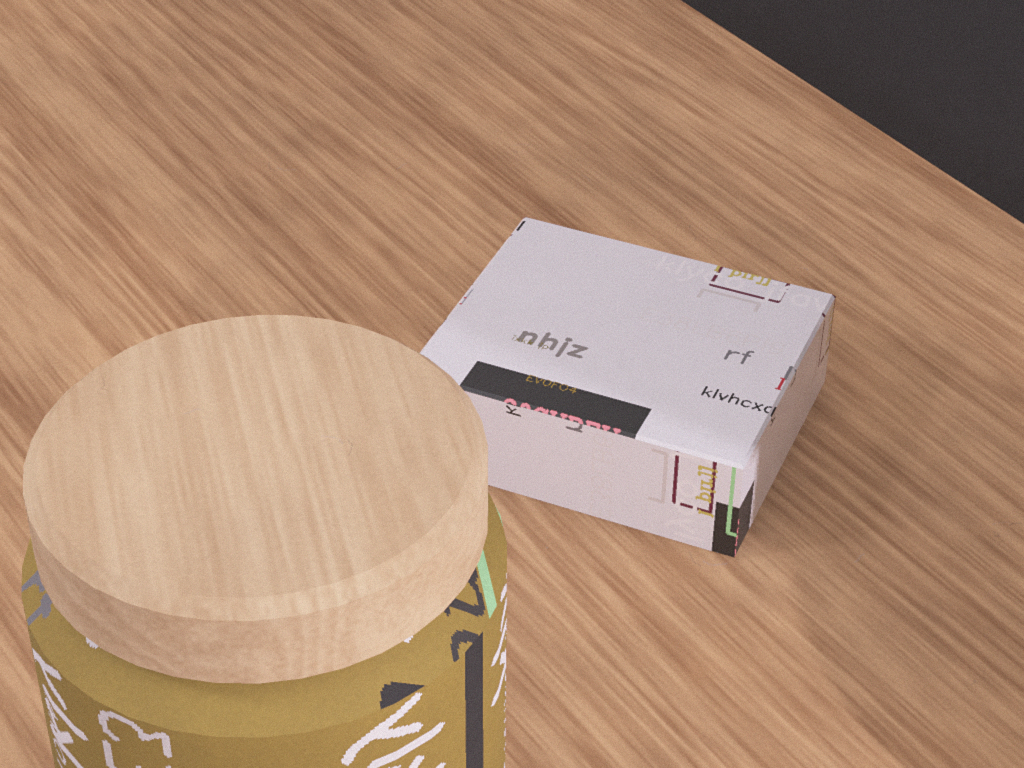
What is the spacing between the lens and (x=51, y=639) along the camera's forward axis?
10.70 inches

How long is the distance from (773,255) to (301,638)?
340 mm

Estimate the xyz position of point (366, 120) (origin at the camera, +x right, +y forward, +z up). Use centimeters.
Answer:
(-4.4, 62.8, 8.0)

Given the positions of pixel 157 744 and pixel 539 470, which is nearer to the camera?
pixel 157 744

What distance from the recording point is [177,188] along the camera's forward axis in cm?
59.8

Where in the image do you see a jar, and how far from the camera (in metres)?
(266, 557), 0.257 metres

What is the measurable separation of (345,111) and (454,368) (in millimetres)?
169

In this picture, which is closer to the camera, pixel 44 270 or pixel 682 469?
pixel 682 469

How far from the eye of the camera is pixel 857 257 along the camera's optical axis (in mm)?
573

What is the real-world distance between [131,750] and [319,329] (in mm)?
65

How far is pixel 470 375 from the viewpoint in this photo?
48.5 centimetres

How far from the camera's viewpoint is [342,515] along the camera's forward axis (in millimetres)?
264

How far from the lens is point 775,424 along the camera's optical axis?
1.582ft

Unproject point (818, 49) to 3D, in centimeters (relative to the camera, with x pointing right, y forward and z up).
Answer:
(12.9, 87.0, 14.0)

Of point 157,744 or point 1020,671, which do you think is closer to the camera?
point 157,744

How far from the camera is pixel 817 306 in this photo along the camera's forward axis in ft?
1.665

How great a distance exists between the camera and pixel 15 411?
0.518 meters

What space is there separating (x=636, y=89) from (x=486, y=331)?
0.559 ft
